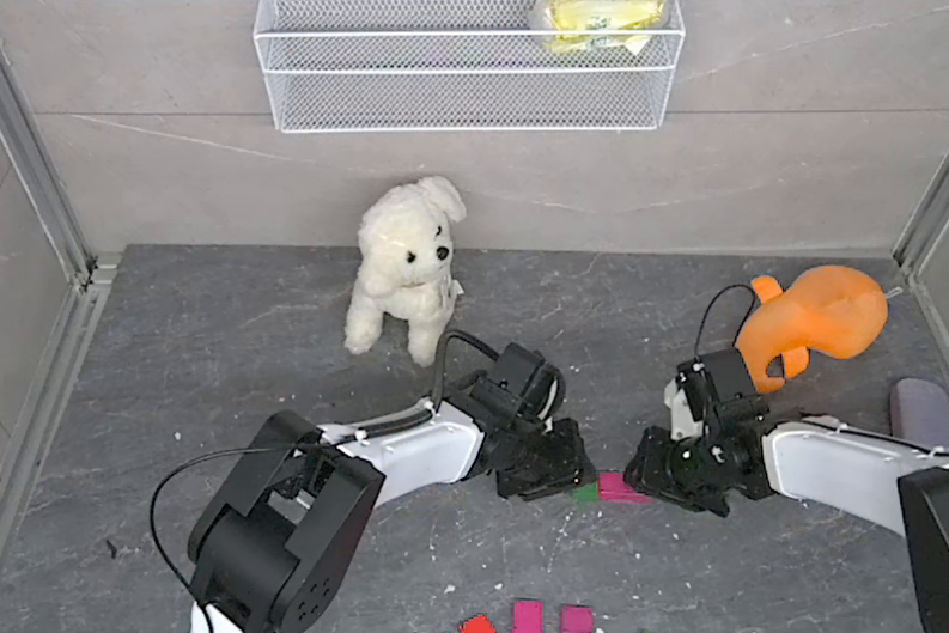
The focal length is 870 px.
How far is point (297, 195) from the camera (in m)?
1.194
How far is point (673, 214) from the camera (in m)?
1.207
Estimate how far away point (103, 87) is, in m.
1.068
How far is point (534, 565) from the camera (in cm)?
93.8
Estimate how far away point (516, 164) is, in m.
1.158
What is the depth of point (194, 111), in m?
1.092
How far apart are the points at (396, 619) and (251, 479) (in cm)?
37.9
